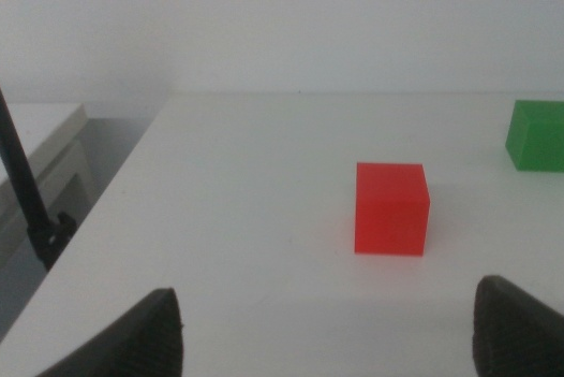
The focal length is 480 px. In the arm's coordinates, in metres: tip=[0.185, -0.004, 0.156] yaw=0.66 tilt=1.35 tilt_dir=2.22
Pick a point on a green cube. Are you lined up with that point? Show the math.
Green cube: pixel (547, 136)
Going straight down, the gripper lands: below the picture
Offset right in the picture ≈ 0.213 m
Offset up in the picture ≈ 0.320 m
Picture right, in the arm's axes = (cos(yaw), sin(yaw)) = (cos(0.66), sin(0.66)) = (0.790, 0.613)
Picture up, in the arm's axes = (-sin(yaw), cos(yaw)) = (-0.613, 0.790)
Move = offset right * picture right + offset up * picture up = 0.213 * (0.790, 0.613) + 0.320 * (-0.613, 0.790) = (-0.028, 0.383) m
Goal = tip + move = (0.185, -0.004) + (-0.028, 0.383) = (0.157, 0.379) m
Length of the move = sqrt((-0.028)^2 + 0.383^2) = 0.384 m
Lined up (within 0.02 m)? 0.384 >= 0.02, so no
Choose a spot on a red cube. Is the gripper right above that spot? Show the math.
Red cube: pixel (391, 209)
Going straight down, the gripper lands: below the picture
Offset right in the picture ≈ 0.053 m
Offset up in the picture ≈ 0.200 m
Picture right, in the arm's axes = (cos(yaw), sin(yaw)) = (cos(0.66), sin(0.66)) = (0.790, 0.613)
Picture up, in the arm's axes = (-sin(yaw), cos(yaw)) = (-0.613, 0.790)
Move = offset right * picture right + offset up * picture up = 0.053 * (0.790, 0.613) + 0.200 * (-0.613, 0.790) = (-0.081, 0.190) m
Goal = tip + move = (0.185, -0.004) + (-0.081, 0.190) = (0.104, 0.186) m
Length of the move = sqrt((-0.081)^2 + 0.190^2) = 0.207 m
Lined up (within 0.02 m)? 0.207 >= 0.02, so no
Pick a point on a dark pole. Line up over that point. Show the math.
Dark pole: pixel (11, 151)
Going straight down, the gripper lands: below the picture
Offset right in the picture ≈ -0.277 m
Offset up in the picture ≈ 0.313 m
Picture right, in the arm's axes = (cos(yaw), sin(yaw)) = (cos(0.66), sin(0.66)) = (0.790, 0.613)
Picture up, in the arm's axes = (-sin(yaw), cos(yaw)) = (-0.613, 0.790)
Move = offset right * picture right + offset up * picture up = -0.277 * (0.790, 0.613) + 0.313 * (-0.613, 0.790) = (-0.411, 0.077) m
Goal = tip + move = (0.185, -0.004) + (-0.411, 0.077) = (-0.226, 0.073) m
Length of the move = sqrt((-0.411)^2 + 0.077^2) = 0.418 m
Lined up before the move (within 0.02 m)? 0.418 >= 0.02, so no
